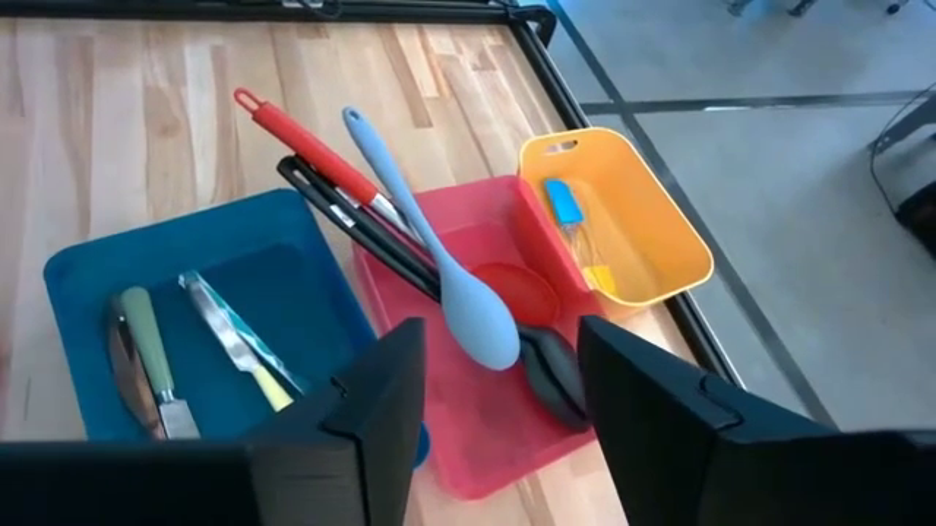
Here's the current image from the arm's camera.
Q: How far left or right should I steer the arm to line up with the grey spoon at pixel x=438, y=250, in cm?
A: 3.5 cm left
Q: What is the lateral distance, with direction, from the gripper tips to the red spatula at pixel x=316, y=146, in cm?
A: 13.0 cm left
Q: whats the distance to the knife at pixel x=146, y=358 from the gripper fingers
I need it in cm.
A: 36.6 cm
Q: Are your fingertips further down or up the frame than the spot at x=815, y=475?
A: up
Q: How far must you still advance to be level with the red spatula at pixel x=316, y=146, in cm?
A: 28.9 cm
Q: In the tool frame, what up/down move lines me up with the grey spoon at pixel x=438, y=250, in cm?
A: 7.9 cm down
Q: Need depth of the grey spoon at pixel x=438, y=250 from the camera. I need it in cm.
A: 40.3 cm
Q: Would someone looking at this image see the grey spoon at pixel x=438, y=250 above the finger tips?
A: yes
